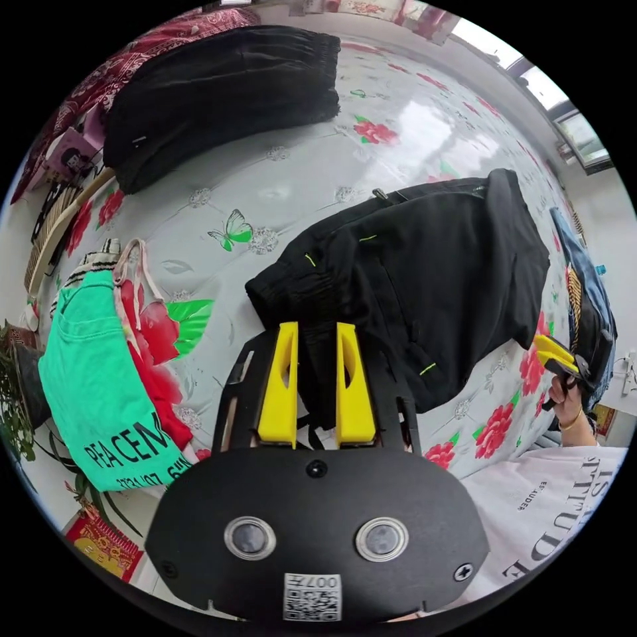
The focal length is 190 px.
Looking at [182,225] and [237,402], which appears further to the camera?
[182,225]

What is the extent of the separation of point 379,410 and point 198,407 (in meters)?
0.192

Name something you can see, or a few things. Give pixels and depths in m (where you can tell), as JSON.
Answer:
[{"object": "flowered bed cover", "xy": [299, 172], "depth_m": 0.171}, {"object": "black shorts", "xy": [431, 278]}, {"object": "green shirt", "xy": [98, 385]}]

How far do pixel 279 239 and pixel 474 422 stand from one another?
0.367 m

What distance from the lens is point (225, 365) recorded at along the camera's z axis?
0.167 metres

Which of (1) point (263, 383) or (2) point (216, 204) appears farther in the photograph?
(2) point (216, 204)

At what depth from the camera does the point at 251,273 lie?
0.168 meters

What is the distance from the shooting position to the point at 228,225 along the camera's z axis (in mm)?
163

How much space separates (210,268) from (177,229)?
71 millimetres

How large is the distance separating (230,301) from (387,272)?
0.150 meters

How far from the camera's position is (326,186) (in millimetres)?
174

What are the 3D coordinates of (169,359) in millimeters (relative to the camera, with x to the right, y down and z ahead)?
(-163, 39, 158)

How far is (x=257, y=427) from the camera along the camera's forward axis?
61 millimetres

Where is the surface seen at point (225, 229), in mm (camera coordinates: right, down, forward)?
(-99, -96, 163)

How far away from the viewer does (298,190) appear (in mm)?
171

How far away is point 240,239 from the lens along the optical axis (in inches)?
6.51

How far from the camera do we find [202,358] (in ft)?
0.536
